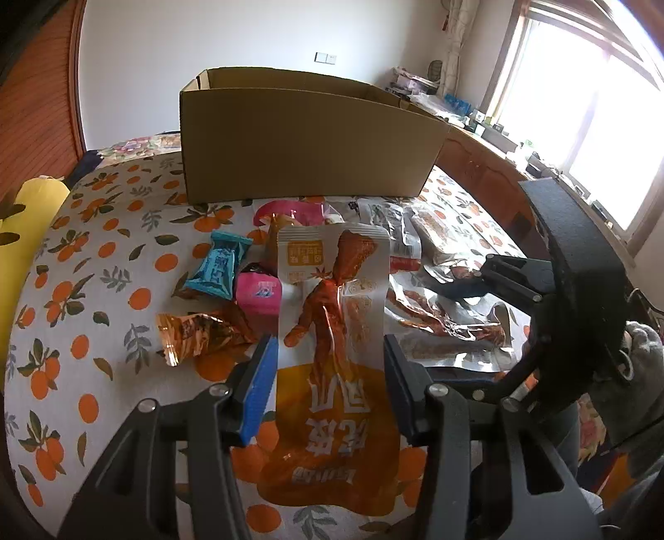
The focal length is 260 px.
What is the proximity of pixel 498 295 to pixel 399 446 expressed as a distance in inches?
5.92

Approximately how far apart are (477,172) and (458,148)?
21.4cm

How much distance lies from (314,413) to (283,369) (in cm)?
2.7

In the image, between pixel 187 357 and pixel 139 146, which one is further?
pixel 139 146

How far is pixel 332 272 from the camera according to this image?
148 millimetres

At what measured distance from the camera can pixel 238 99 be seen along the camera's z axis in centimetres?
16.5

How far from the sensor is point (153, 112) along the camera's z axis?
1.228m

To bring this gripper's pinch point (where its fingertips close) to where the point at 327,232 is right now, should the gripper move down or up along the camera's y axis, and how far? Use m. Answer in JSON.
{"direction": "up", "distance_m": 0.061}

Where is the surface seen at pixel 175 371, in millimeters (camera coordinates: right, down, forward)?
(-98, 61, 132)

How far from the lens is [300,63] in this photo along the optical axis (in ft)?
4.610

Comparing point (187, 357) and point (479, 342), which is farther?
point (479, 342)

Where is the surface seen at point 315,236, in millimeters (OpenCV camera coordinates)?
(-9, -24, 154)

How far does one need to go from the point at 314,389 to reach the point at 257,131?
210mm

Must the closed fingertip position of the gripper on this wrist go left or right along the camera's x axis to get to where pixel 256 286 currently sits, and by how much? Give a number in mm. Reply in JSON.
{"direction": "left", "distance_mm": 46}

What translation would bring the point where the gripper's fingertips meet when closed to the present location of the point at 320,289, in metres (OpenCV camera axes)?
(-0.005, -0.028, 0.006)

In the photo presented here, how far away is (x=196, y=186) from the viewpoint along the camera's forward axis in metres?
0.218

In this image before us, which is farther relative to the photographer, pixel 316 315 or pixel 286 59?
pixel 286 59

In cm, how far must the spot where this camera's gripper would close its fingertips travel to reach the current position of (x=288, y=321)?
2.4

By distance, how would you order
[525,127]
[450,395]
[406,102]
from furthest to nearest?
[525,127]
[406,102]
[450,395]

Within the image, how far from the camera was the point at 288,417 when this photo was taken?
0.343ft

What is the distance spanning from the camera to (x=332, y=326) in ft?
0.411

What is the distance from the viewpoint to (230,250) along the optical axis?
7.33 inches

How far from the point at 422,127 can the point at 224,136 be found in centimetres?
21.5

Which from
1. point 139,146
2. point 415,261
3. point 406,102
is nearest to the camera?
point 415,261

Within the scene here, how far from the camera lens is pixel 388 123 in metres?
0.232

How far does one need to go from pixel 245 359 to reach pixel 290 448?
2.72 inches

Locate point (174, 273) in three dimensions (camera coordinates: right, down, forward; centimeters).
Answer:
(-12.5, -0.2, 17.8)
